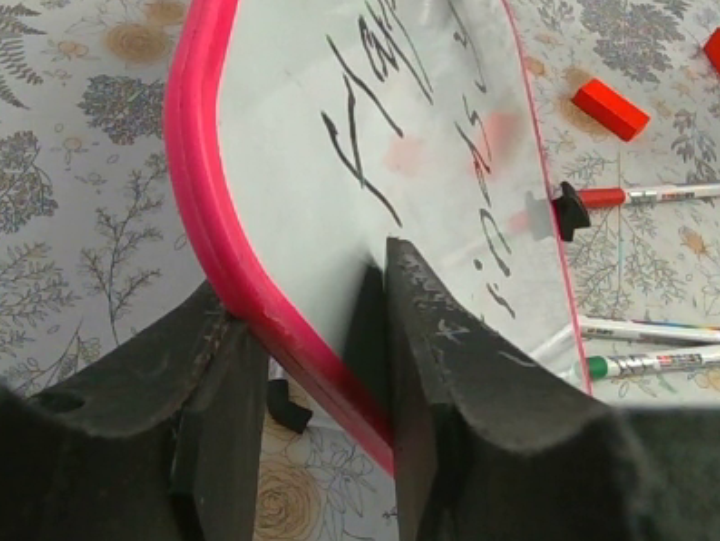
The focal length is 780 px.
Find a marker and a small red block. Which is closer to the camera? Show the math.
Marker: at (708, 356), depth ≈ 41.7 cm
Small red block: at (595, 98), depth ≈ 55.7 cm
Depths: 41.7 < 55.7
Closer: marker
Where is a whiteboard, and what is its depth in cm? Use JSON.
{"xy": [350, 115], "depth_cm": 16.3}
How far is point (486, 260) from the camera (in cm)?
24.7
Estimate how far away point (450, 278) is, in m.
0.199
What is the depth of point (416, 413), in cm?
8.3
